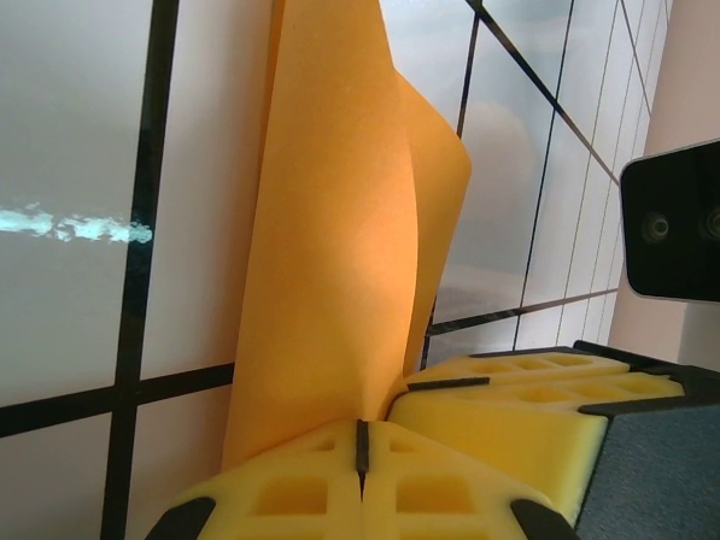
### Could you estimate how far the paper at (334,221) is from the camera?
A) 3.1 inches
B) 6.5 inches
A

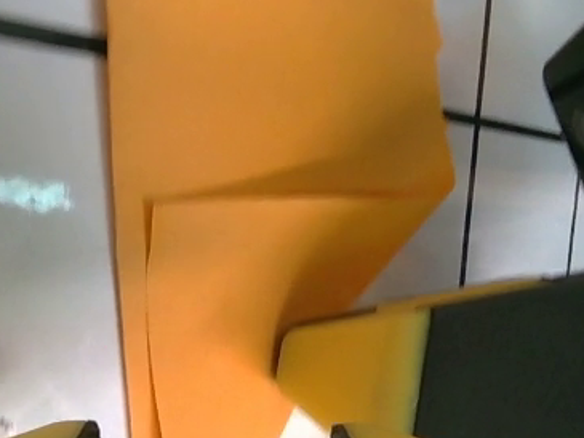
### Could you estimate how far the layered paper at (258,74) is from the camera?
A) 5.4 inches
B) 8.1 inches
A

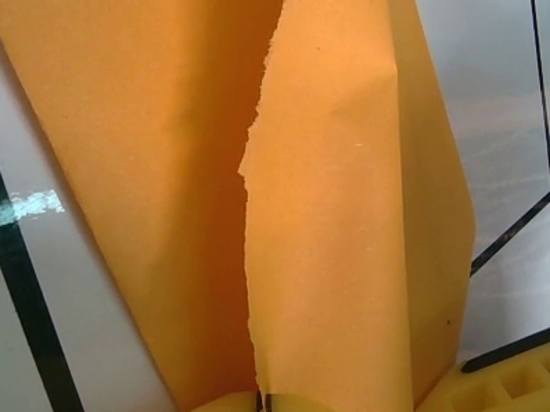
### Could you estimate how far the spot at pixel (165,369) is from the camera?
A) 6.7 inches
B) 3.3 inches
B

